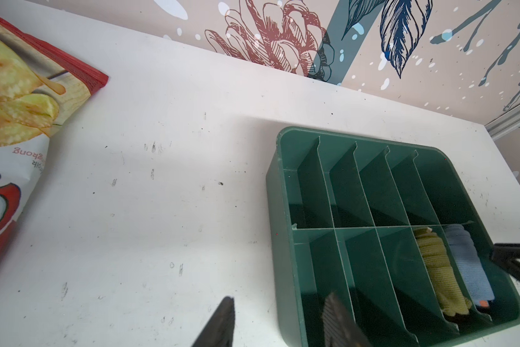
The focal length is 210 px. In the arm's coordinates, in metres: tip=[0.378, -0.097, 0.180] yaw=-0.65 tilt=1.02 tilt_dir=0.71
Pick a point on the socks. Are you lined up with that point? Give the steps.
Socks: pixel (439, 271)
Going straight down, the gripper lands at: (226, 311)
Error right in the picture: about 0.239 m
Error up in the picture: about 0.038 m
Picture right, in the arm's axes = (cos(yaw), sin(yaw)) = (cos(-0.65), sin(-0.65)) = (0.796, -0.605)
Picture up, in the arm's axes = (-sin(yaw), cos(yaw)) = (0.605, 0.796)
Move = error right * picture right + error up * picture up = 0.239 * (0.796, -0.605) + 0.038 * (0.605, 0.796) = (0.213, -0.114) m
New position = tip + move = (0.378, -0.097) + (0.213, -0.114) = (0.591, -0.211) m
Distance to move = sqrt(0.213^2 + (-0.114)^2) = 0.242 m
Lined up (within 0.02 m)? 0.242 >= 0.02, so no
